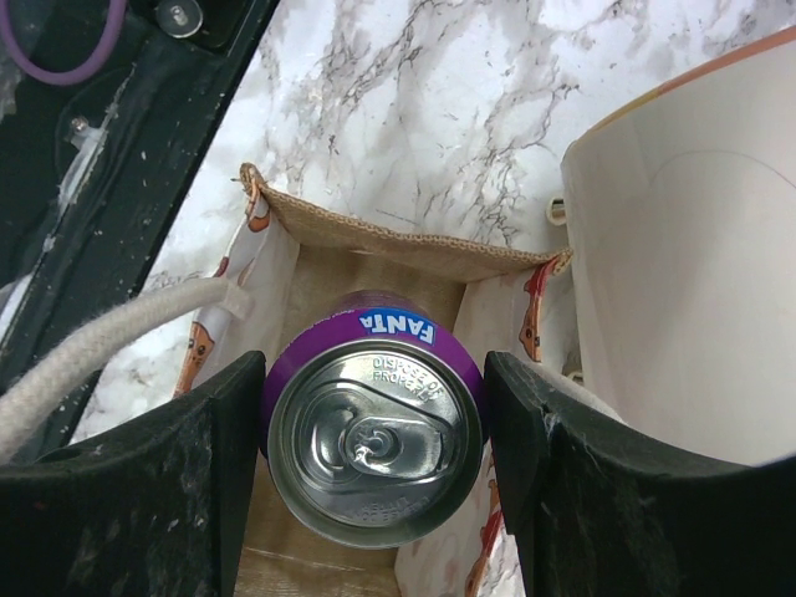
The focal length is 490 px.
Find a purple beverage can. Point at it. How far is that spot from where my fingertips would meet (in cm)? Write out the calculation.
Where the fingertips would meet: at (377, 361), depth ≈ 14.9 cm
Purple beverage can: at (374, 409), depth ≈ 12.0 cm
Ahead = object depth - fingertip depth = 12.0 - 14.9 = -2.9 cm
Right of the fingertips ≈ 0.1 cm
Down from the fingertips ≈ 0.8 cm
Straight-line distance = √(ahead² + right² + down²) = √((-2.9)² + 0.1² + 0.8²) = 3.0 cm
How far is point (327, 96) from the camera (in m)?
0.343
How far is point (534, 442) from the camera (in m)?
0.096
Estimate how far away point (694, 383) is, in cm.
17.8
